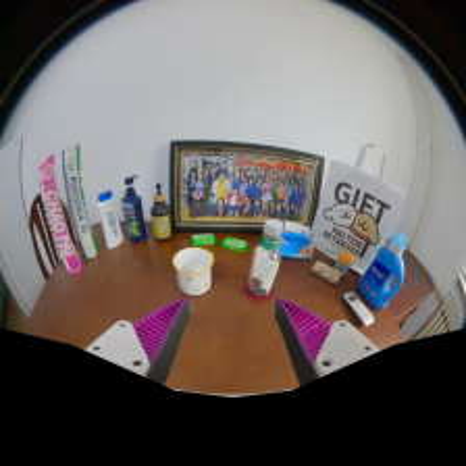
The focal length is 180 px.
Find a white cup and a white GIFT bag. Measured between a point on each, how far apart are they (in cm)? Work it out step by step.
White cup: at (192, 265), depth ≈ 47.3 cm
White GIFT bag: at (356, 215), depth ≈ 51.0 cm
Offset across the image ≈ 54.5 cm
Depth offset = 51.0 - 47.3 = 3.7 cm
Distance = sqrt(offset across the image^2 + depth offset^2) = sqrt(54.5^2 + 3.7^2) = 54.6 cm
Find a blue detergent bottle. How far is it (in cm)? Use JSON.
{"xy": [381, 286], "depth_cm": 38.6}
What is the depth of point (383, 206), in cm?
41.9
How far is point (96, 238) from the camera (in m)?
0.587
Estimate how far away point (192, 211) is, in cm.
67.4
